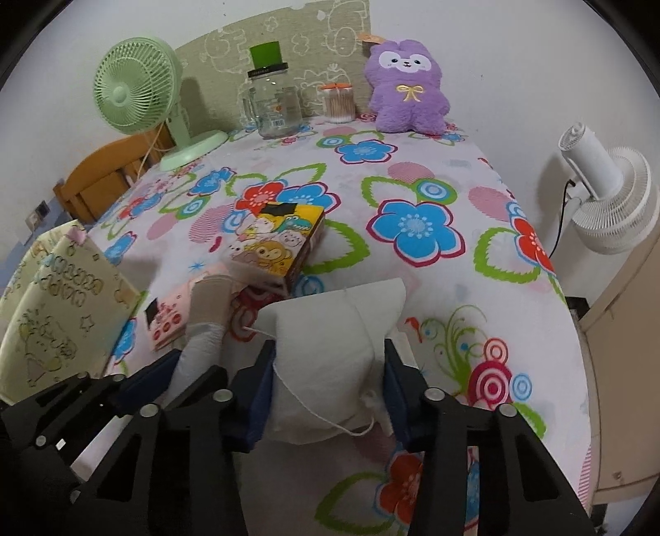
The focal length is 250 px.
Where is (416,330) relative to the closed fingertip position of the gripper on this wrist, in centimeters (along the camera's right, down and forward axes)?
(5.0, -0.9, 1.1)

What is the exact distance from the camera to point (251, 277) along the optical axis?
160 mm

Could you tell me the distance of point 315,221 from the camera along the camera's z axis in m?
0.180

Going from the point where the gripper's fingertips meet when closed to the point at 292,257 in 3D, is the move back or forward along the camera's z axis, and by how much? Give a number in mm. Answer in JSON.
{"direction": "forward", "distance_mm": 28}

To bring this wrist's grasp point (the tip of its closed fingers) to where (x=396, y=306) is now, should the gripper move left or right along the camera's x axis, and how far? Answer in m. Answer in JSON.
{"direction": "right", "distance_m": 0.033}

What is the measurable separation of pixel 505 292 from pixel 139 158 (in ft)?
2.959

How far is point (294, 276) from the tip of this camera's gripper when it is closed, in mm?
61

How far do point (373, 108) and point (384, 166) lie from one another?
0.175 m

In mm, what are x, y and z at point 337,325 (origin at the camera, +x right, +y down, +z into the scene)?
(4, 19, 110)

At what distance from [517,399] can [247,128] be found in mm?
660

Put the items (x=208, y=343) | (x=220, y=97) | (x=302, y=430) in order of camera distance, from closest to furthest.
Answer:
1. (x=302, y=430)
2. (x=208, y=343)
3. (x=220, y=97)

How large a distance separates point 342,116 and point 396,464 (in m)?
0.508

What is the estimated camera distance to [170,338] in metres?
0.151

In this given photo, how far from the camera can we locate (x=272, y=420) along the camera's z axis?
0.090 metres

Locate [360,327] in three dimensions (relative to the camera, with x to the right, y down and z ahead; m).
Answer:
(0.014, 0.020, 0.110)

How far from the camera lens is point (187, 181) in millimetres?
346

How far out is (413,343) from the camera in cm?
13.5

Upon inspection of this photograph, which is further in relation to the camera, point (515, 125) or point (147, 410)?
point (515, 125)

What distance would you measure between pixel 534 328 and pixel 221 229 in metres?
0.276

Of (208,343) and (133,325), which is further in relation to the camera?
(133,325)

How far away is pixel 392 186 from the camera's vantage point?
239 millimetres

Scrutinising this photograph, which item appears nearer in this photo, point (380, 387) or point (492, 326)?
point (380, 387)

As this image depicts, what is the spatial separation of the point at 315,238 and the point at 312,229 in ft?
0.046

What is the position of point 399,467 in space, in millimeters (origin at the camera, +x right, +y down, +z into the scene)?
(34, 88, 94)

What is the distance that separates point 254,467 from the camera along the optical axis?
10.1 cm

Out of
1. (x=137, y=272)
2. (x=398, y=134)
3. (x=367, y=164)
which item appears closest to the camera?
(x=137, y=272)

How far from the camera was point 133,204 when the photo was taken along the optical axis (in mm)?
350
